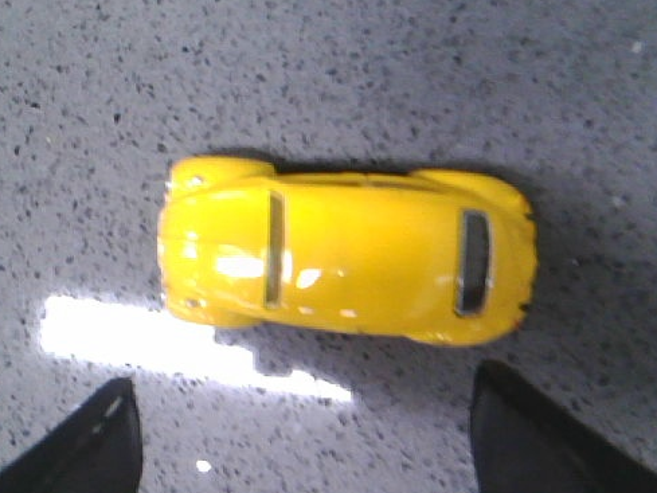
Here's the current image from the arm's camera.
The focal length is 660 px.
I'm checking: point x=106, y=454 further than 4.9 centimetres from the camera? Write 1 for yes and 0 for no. 1
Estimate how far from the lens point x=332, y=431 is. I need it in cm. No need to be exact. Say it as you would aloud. Twenty centimetres
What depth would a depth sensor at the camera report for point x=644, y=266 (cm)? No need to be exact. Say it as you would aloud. Twenty centimetres
